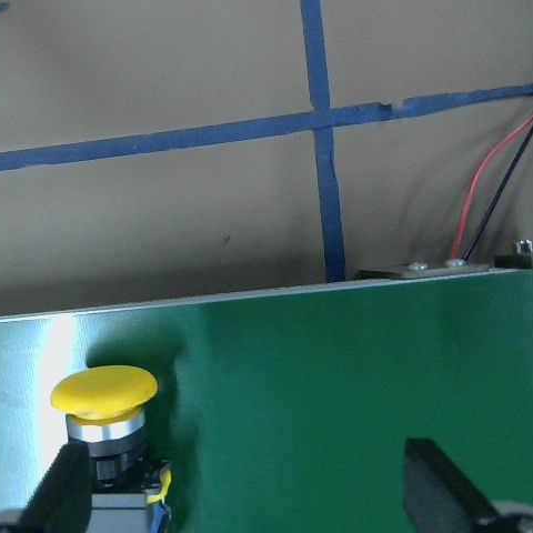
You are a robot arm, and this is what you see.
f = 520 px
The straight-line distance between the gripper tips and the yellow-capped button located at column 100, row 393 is 6.3cm.
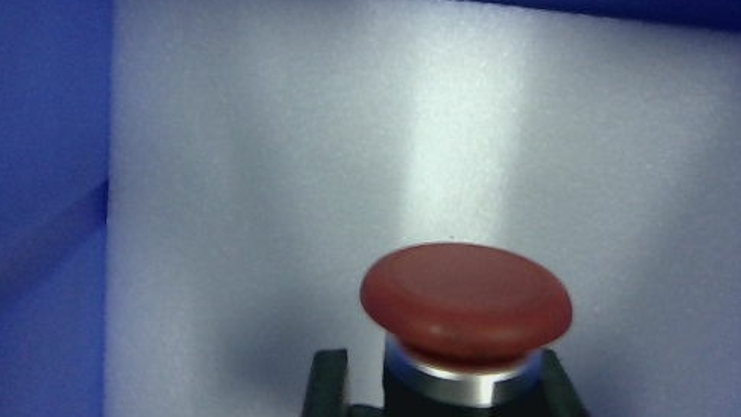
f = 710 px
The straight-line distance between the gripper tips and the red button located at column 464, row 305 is 3.8cm.
